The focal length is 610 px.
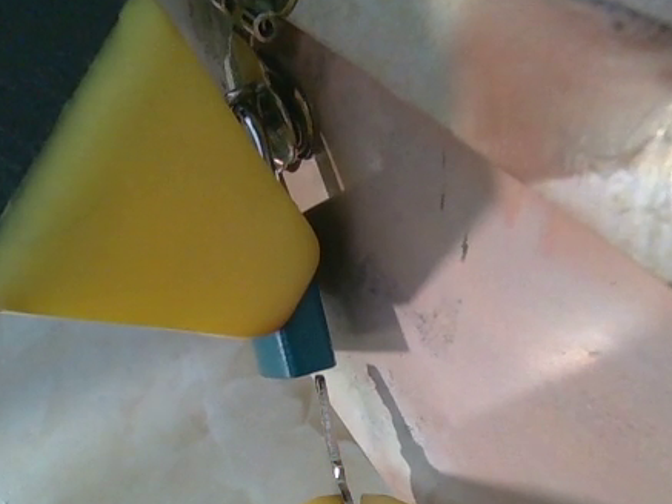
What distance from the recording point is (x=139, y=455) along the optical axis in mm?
199

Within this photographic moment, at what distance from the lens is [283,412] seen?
7.70 inches

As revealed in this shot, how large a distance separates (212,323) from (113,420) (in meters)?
0.160

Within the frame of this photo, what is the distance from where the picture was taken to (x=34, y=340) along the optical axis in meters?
0.246

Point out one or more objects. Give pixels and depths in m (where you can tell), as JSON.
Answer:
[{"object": "key", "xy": [332, 443]}, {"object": "pink box", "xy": [591, 314]}, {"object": "padlock", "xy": [296, 344], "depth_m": 0.086}]

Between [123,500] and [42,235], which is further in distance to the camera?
[123,500]

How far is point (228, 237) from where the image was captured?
7.1 cm

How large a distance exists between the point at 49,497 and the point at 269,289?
0.549 feet

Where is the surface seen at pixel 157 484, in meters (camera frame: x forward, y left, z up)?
(0.190, 0.058, -0.075)

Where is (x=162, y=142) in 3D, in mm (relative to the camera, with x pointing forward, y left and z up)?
(63, 18, 11)

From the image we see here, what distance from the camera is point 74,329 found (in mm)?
244

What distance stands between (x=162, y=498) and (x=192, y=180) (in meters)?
0.154

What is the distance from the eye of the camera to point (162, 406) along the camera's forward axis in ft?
0.686

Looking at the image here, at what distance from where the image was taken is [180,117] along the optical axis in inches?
2.51

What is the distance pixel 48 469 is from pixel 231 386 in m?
0.070

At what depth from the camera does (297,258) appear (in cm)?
8.0

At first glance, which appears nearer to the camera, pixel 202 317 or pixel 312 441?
pixel 202 317

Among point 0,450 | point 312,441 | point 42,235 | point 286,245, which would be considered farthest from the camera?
point 0,450
